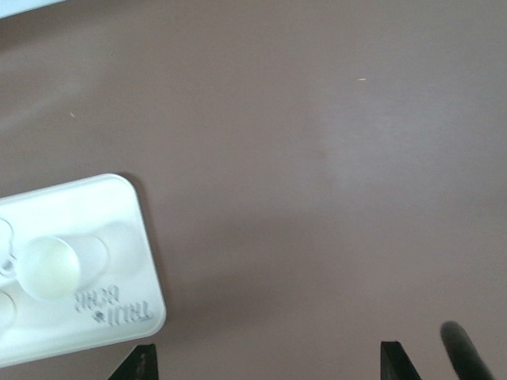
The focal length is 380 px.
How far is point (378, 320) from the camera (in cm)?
49.7
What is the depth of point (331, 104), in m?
0.481
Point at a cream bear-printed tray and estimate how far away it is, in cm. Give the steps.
Location: (120, 307)
Endpoints: (40, 190), (74, 350)
Size in pixels = √((74 - 40)² + (350 - 190)²) = 164 px
Real size ≈ 22.4 cm
Distance from the camera = focal length × real size / size in pixels = 380 × 22.4 / 164 = 51.9 cm
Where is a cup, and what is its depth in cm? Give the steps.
Location: (55, 267)
Endpoints: (61, 237), (63, 296)
Size in pixels = √((63 - 61)² + (296 - 237)²) = 59 px
Real size ≈ 7.4 cm
Distance from the camera = focal length × real size / size in pixels = 380 × 7.4 / 59 = 47.7 cm
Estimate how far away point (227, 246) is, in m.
0.500
